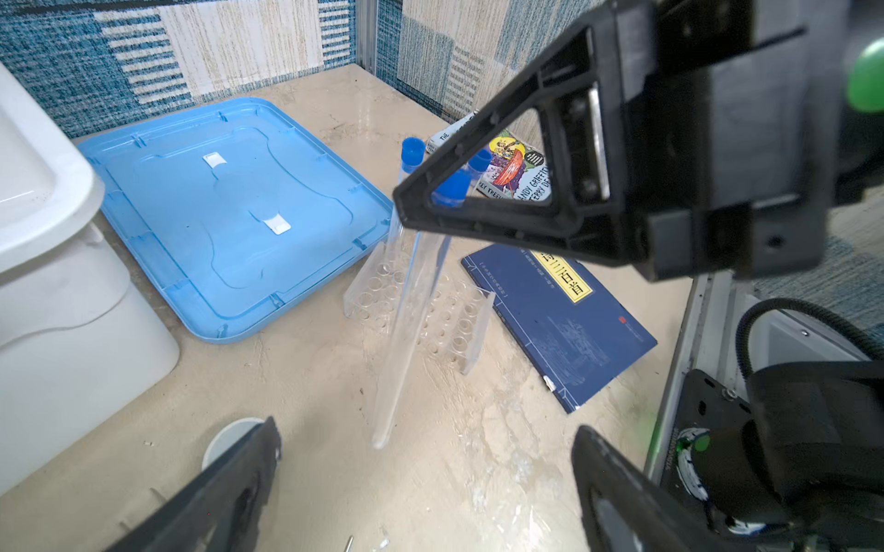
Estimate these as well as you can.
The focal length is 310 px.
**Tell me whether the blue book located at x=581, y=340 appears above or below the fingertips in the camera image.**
Above

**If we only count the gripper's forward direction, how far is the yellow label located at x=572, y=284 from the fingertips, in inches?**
About 10.0 in

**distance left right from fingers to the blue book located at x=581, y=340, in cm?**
17.0 cm to the right

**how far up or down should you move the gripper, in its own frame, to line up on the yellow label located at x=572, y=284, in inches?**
3.7 in down

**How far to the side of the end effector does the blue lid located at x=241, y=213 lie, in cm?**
20.6 cm to the left

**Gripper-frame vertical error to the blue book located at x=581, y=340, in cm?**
12.5 cm down

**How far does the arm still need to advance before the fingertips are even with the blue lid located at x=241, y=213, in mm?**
About 286 mm

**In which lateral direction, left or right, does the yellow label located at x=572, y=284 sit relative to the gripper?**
Right

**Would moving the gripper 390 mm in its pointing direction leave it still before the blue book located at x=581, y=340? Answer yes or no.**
No

